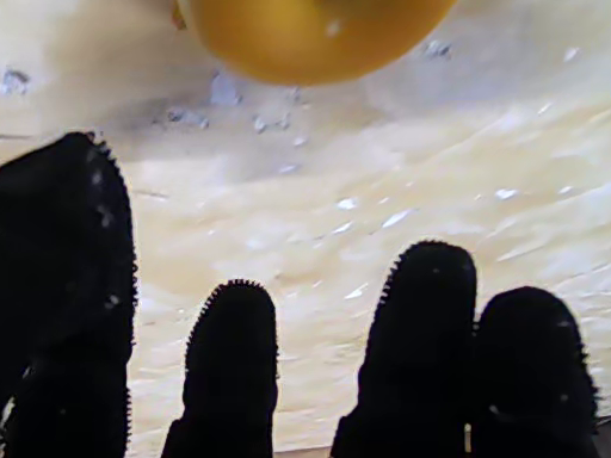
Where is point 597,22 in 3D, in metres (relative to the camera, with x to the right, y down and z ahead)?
(0.057, -0.041, 0.155)

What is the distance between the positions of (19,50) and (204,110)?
4.3cm

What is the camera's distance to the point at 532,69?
6.48 inches

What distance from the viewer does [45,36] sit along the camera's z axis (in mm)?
122

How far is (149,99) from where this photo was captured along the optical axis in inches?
5.65

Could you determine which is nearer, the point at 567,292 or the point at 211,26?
the point at 211,26

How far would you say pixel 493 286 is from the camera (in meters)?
0.278

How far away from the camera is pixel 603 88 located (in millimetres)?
177

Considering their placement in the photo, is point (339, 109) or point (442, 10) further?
point (339, 109)

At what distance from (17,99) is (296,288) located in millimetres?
138

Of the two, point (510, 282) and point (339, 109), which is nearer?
point (339, 109)

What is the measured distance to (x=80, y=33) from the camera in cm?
12.4

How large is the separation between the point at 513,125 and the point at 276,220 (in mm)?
66

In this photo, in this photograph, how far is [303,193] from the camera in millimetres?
191

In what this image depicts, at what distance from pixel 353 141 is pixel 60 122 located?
7.3 cm

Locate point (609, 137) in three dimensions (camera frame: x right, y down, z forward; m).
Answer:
(0.077, -0.023, 0.197)

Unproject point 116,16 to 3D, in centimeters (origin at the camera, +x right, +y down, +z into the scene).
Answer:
(-3.6, -4.0, 12.3)

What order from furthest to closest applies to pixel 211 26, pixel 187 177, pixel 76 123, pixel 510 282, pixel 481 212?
pixel 510 282, pixel 481 212, pixel 187 177, pixel 76 123, pixel 211 26

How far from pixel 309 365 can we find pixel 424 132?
19.1cm

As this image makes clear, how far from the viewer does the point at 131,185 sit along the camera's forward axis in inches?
6.66

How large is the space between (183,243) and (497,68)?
9.7cm

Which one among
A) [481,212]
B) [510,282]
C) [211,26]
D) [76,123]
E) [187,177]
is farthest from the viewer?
[510,282]

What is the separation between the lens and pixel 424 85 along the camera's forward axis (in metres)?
0.161
